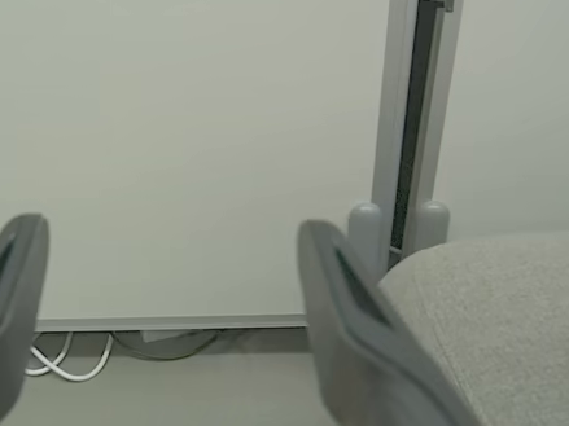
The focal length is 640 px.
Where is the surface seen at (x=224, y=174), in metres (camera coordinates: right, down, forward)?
(-0.074, -0.047, 0.770)

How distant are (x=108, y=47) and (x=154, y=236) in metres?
0.245

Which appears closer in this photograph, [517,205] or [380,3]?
[380,3]

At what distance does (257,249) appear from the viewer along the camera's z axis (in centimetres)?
82.4

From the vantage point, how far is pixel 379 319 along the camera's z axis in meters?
0.089

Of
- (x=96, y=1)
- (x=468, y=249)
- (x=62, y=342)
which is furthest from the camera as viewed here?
(x=62, y=342)

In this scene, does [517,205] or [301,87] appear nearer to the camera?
[301,87]

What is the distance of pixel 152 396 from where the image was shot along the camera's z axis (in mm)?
835

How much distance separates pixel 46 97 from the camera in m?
0.699

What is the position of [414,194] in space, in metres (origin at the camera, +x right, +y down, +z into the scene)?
(0.154, -0.022, 0.820)

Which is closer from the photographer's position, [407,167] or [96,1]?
[96,1]

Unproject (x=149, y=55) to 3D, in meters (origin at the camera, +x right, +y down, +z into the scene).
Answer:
(-0.151, -0.176, 0.693)

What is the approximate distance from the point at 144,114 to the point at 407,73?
11.87 inches

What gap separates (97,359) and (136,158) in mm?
327

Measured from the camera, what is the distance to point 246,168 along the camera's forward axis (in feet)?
2.529

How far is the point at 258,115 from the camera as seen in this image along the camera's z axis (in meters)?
0.743

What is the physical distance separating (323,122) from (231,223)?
0.169m

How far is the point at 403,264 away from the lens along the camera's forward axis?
20.90 inches

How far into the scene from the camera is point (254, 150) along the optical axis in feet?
2.502

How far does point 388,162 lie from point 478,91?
12.7 centimetres

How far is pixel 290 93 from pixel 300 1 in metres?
0.101

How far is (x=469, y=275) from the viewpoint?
47.0 centimetres

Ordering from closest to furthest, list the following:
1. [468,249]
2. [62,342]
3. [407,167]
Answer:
[468,249] → [407,167] → [62,342]
